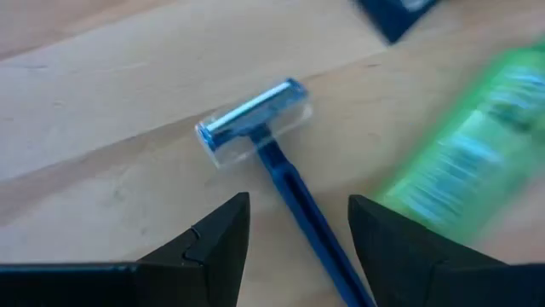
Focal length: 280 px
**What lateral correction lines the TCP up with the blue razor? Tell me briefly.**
Just about 2.2 cm to the left.

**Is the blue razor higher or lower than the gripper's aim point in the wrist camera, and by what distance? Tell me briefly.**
Just 3.0 cm up.

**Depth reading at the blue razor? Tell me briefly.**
Around 11.3 cm.

